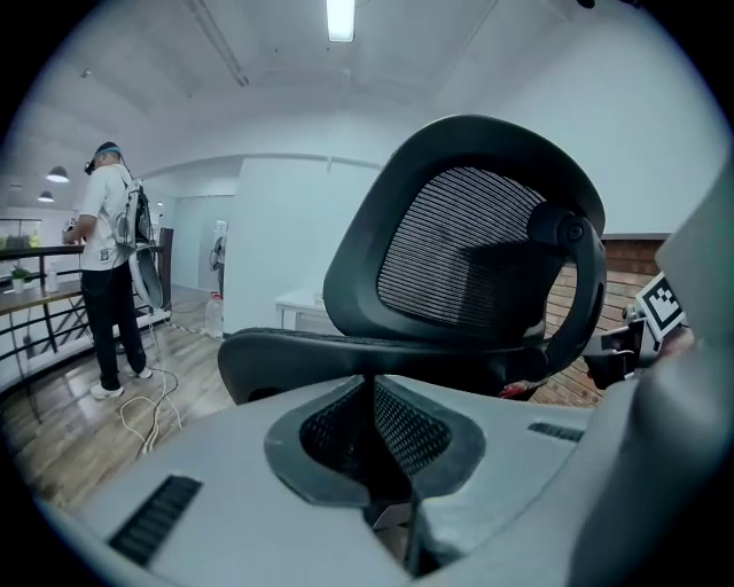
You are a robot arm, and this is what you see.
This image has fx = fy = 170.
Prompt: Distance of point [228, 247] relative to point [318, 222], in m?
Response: About 1.10 m.

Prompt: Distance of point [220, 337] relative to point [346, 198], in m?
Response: About 2.30 m.

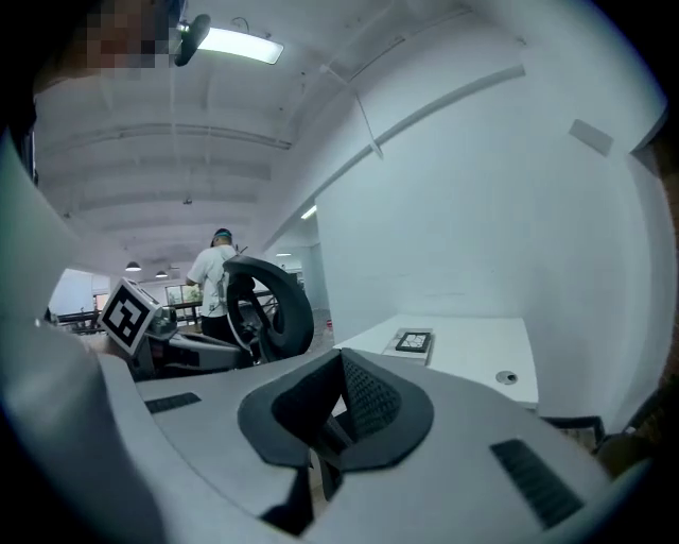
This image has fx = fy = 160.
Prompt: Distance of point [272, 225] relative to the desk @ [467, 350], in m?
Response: About 3.65 m.

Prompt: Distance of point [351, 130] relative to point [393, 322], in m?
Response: About 1.78 m.

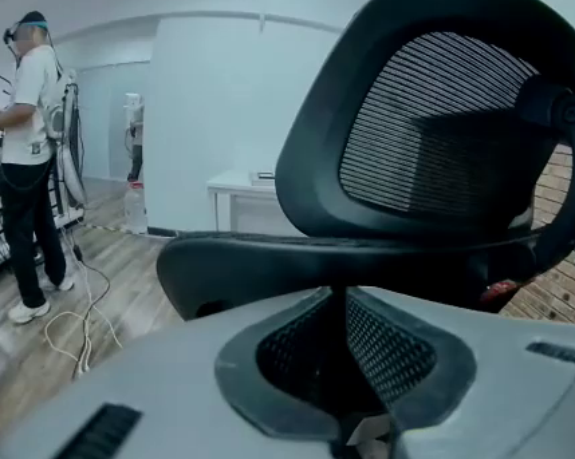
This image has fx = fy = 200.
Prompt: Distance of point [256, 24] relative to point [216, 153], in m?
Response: About 1.25 m.

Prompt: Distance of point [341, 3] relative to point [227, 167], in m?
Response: About 1.93 m.

